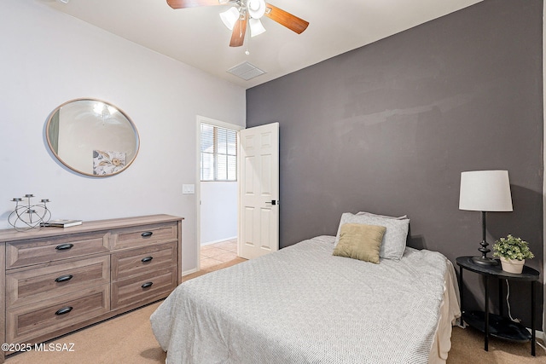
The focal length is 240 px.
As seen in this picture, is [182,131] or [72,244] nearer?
[72,244]

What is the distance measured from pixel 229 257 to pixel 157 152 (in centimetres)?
205

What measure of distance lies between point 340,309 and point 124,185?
2549mm

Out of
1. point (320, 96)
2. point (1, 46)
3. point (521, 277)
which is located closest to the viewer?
point (521, 277)

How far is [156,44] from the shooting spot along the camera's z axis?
281 cm

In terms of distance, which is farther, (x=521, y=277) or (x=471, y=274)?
(x=471, y=274)

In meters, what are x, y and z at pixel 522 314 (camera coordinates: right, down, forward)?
(2.05, 1.09, 1.99)

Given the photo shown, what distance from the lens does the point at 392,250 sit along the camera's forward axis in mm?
2164

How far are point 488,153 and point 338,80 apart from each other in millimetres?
1754

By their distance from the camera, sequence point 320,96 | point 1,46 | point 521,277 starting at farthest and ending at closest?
point 320,96 → point 1,46 → point 521,277

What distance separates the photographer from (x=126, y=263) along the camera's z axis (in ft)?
7.46

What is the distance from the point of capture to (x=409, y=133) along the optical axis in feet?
8.31

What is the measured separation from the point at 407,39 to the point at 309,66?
1207mm

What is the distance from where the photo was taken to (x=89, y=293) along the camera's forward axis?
6.73 ft

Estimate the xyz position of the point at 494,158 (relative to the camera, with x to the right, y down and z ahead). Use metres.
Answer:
(1.92, -0.21, 2.10)

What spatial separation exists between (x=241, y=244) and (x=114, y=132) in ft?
7.80

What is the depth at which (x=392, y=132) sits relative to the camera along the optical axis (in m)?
2.64

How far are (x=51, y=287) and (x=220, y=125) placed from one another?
8.66 ft

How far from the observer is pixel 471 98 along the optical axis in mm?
2203

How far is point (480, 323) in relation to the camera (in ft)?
6.34

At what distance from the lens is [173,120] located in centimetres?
315

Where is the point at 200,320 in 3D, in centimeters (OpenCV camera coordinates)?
(-41, 79, 138)

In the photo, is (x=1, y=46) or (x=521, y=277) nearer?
(x=521, y=277)
